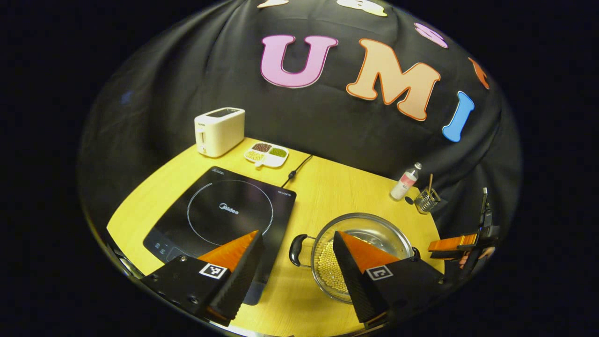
Give the depth of pixel (387, 169) relative to the camera.
=> Estimated at 58.3 cm.
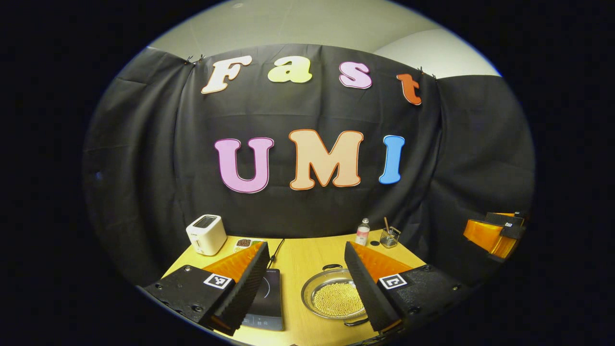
Give the depth of pixel (304, 118) relative to the camera.
=> Estimated at 64.3 cm.
